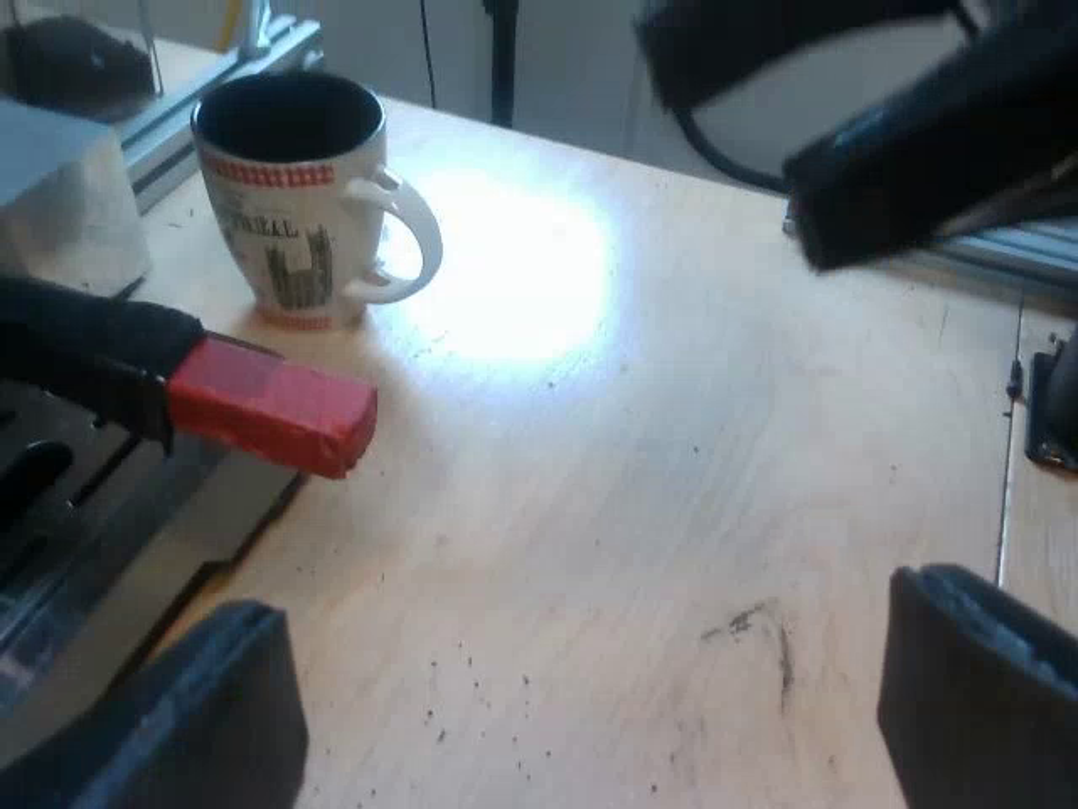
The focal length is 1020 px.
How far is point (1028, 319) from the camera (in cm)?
54.1
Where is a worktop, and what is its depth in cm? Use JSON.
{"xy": [674, 506], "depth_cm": 43.0}
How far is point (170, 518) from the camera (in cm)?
34.4
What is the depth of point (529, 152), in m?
0.635
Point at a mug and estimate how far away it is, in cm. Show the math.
Pixel: (304, 194)
Endpoints: (256, 75), (365, 303)
Size in pixels = sqrt((365 - 256)^2 + (303 - 75)^2) = 253 px
Physical size ≈ 11.2 cm
Distance = focal length * physical size / size in pixels = 1020 * 11.2 / 253 = 45.2 cm
